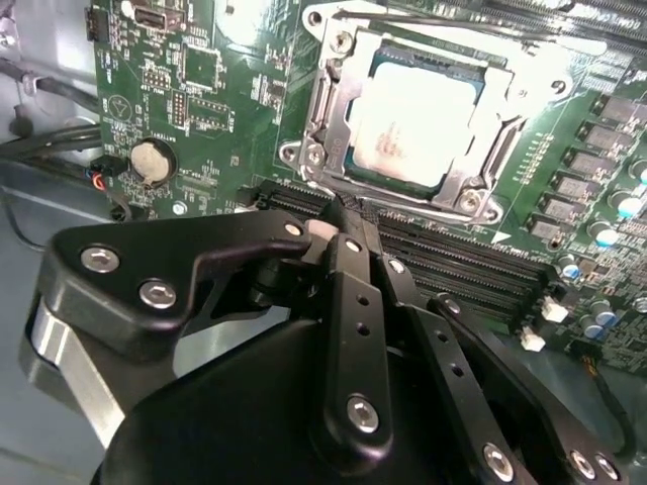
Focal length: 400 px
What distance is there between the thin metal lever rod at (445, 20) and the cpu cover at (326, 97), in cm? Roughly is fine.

Estimated: 5 centimetres.

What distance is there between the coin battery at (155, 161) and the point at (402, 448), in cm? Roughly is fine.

Estimated: 17 centimetres.

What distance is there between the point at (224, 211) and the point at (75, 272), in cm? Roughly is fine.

Estimated: 14 centimetres.

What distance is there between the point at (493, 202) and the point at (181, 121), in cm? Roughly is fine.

Estimated: 15 centimetres.

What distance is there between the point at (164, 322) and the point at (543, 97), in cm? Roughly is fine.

Estimated: 15 centimetres.

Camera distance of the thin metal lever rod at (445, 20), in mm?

Around 142 millimetres.

